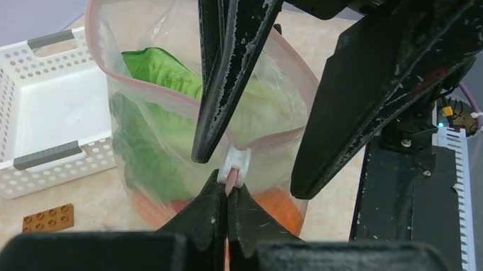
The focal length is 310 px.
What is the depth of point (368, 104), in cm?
9.7
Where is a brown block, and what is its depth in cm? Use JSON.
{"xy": [51, 220], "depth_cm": 40.3}
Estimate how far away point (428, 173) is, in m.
0.415
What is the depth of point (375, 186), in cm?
41.4
